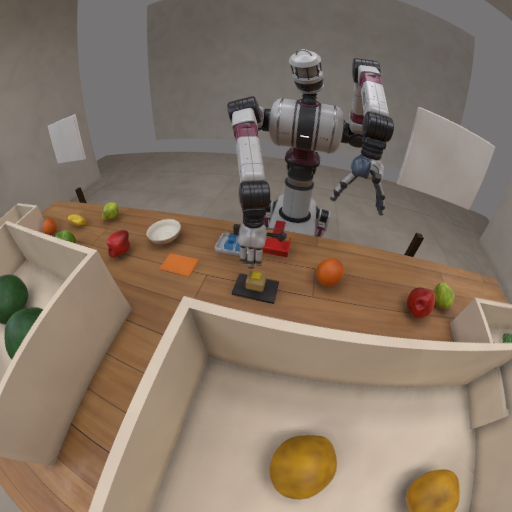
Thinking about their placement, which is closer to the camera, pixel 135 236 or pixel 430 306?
pixel 430 306

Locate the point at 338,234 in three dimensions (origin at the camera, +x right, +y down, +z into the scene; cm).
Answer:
(81.9, -21.4, 211.7)

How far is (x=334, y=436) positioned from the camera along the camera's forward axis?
1.253 ft

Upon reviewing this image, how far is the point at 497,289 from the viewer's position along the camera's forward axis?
0.71 meters

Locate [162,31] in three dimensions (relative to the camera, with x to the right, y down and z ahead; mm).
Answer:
(-2101, -5045, 2884)

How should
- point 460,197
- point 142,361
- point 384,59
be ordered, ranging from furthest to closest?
point 384,59, point 460,197, point 142,361

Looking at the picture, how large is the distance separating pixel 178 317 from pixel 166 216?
0.80 metres

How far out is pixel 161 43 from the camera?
311.1 cm

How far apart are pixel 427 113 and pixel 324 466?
3.808ft

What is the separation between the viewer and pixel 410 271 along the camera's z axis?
803 mm

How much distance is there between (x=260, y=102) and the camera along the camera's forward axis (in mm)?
3895

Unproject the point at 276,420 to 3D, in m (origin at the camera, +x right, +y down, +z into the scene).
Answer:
(0.047, 0.380, 0.420)

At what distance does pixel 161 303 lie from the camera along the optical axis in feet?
2.20

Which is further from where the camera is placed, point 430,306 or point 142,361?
point 430,306

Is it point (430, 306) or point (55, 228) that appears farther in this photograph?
point (55, 228)

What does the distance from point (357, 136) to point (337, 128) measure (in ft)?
0.36

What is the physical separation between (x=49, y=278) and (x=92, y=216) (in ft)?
1.63

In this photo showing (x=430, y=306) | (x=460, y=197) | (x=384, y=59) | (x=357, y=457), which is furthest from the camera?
(x=384, y=59)

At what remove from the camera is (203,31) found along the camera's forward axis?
2.89 meters

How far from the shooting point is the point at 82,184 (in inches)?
111.35

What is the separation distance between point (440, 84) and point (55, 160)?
698.2cm

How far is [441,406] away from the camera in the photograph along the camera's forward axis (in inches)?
15.05

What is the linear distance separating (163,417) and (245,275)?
0.52 metres
